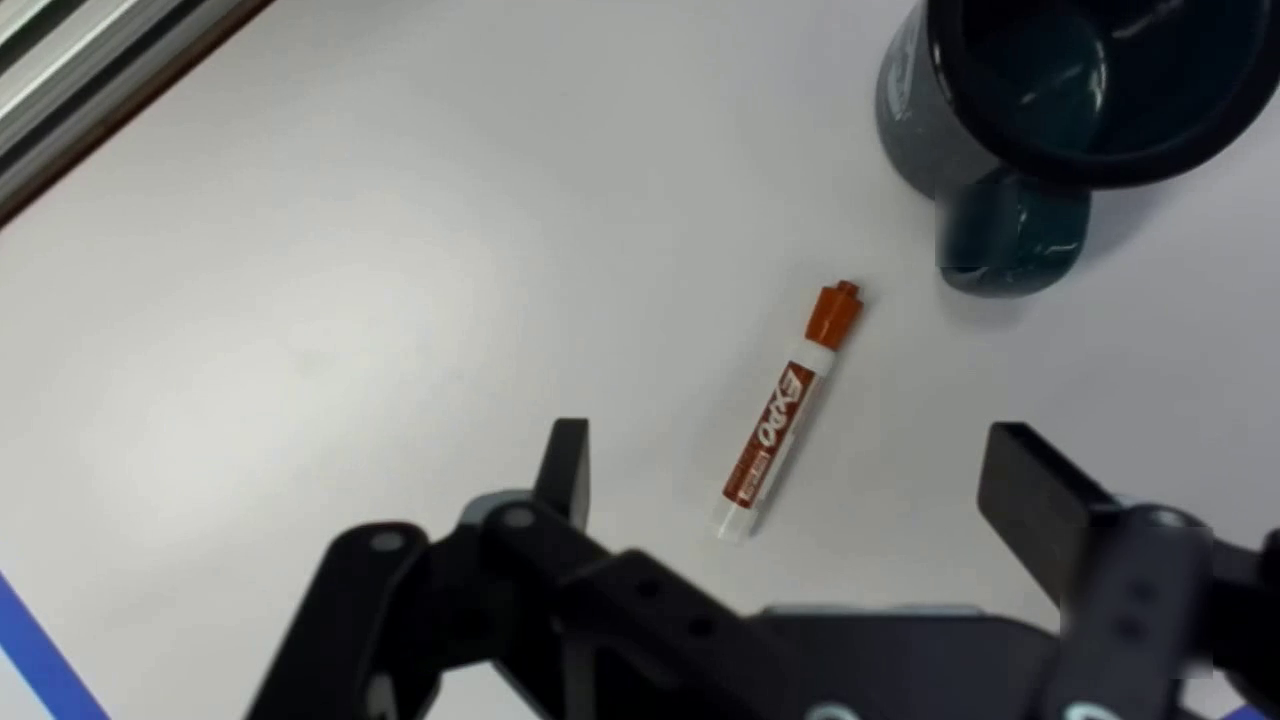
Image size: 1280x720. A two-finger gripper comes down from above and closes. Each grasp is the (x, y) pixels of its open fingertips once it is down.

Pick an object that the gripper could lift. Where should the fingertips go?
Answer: [[739, 398], [816, 451]]

